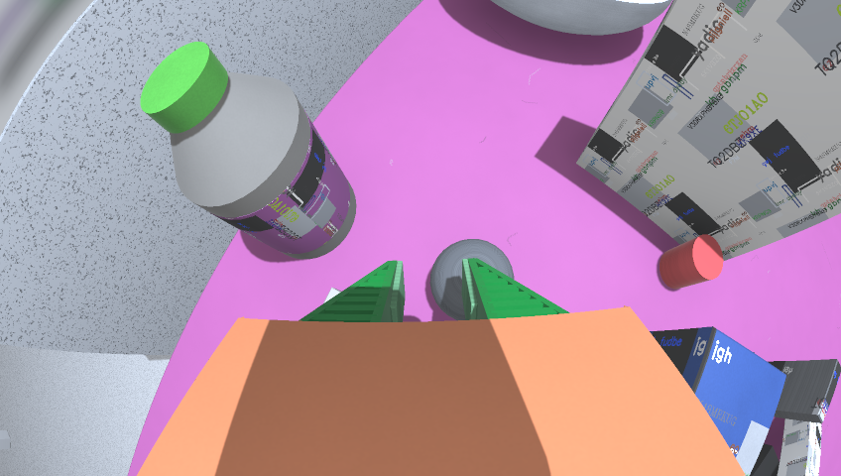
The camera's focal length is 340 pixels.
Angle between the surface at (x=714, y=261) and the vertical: 90°
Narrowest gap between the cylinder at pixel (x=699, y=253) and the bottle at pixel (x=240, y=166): 7.7 inches
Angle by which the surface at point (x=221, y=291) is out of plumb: 90°
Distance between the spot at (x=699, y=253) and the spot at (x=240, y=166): 8.8 inches
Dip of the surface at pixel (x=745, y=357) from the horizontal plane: 0°
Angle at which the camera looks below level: 74°
